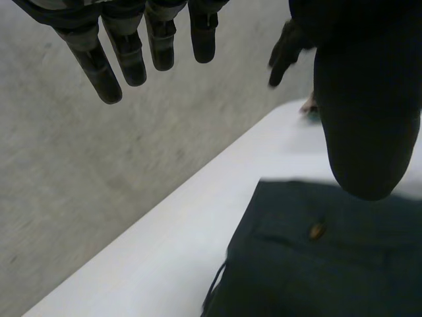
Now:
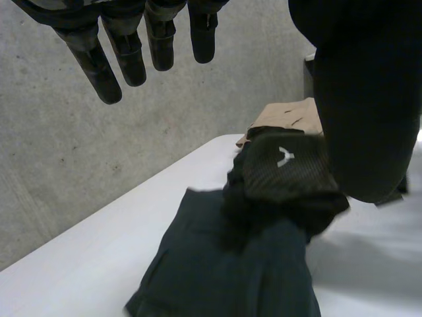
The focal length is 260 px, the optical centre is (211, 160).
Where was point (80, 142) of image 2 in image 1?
[142, 131]
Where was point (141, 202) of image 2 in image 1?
[207, 183]
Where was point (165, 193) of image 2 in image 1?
[230, 171]
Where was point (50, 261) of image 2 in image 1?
[133, 244]
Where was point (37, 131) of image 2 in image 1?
[104, 127]
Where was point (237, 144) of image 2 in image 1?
[302, 110]
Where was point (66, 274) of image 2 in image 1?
[147, 255]
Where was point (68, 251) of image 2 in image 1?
[147, 235]
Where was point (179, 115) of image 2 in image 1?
[233, 90]
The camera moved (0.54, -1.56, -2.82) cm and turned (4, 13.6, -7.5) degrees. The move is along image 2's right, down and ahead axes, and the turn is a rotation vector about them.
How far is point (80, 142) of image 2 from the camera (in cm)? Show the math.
In image 1: (142, 131)
Lens distortion: small
Without the rotation = (142, 131) rotated by (-4, -13.6, 7.5) degrees = (75, 134)
Disparity in y = 134 - 142 = -8 px, too small to triangulate
Depth: about 62.3 cm
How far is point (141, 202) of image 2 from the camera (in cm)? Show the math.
In image 1: (207, 183)
Lens distortion: small
Without the rotation = (207, 183) rotated by (-4, -13.6, 7.5) degrees = (139, 198)
Disparity in y = 198 - 202 = -4 px, too small to triangulate
Depth: about 62.8 cm
